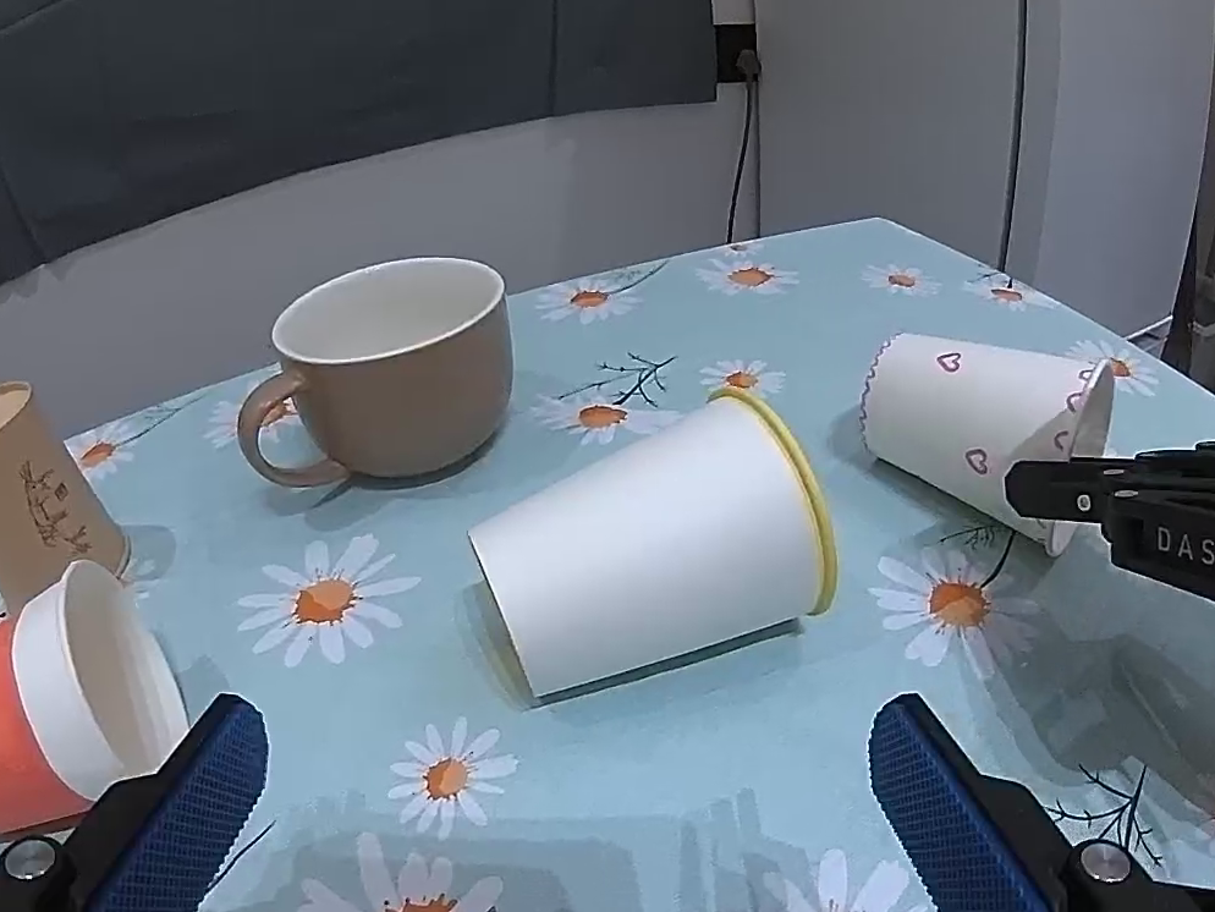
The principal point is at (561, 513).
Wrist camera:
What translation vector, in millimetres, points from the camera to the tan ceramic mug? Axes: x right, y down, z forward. (-62, -45, 266)
